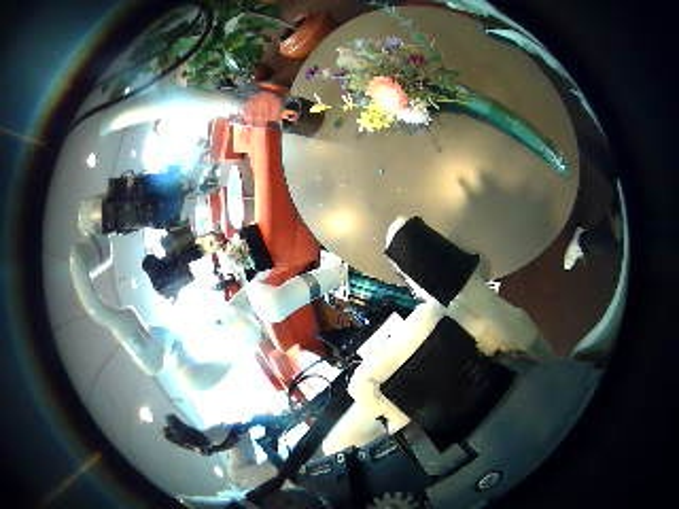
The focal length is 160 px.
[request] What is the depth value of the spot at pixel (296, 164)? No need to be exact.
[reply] Roughly 52 cm from the viewpoint.
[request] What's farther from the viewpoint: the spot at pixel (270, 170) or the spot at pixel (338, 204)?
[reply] The spot at pixel (270, 170) is the farther one.
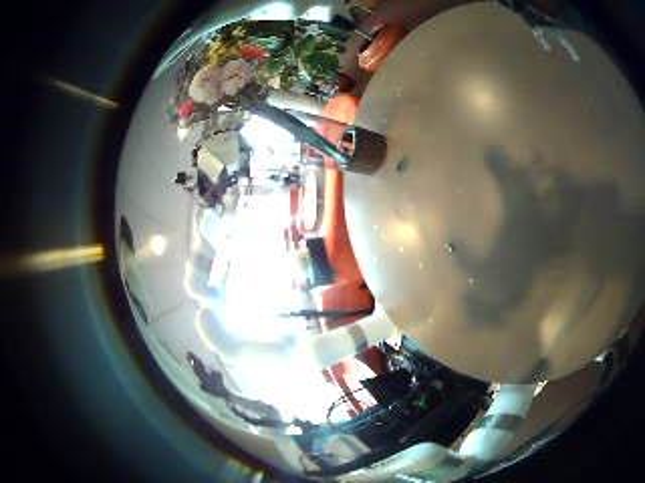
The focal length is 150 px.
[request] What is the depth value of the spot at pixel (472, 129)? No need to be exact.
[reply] Roughly 20 cm from the viewpoint.
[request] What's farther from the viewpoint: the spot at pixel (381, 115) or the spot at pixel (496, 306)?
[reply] The spot at pixel (381, 115) is the farther one.
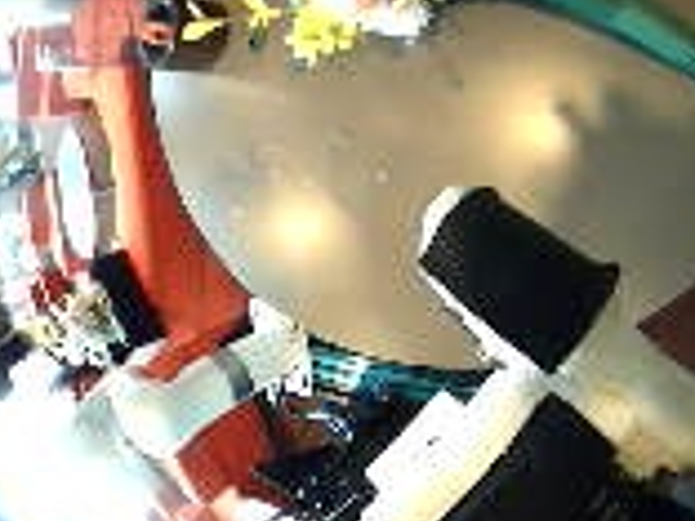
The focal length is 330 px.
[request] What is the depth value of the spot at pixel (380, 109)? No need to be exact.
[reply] Roughly 34 cm from the viewpoint.
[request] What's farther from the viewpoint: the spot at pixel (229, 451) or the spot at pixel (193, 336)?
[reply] The spot at pixel (229, 451) is the farther one.
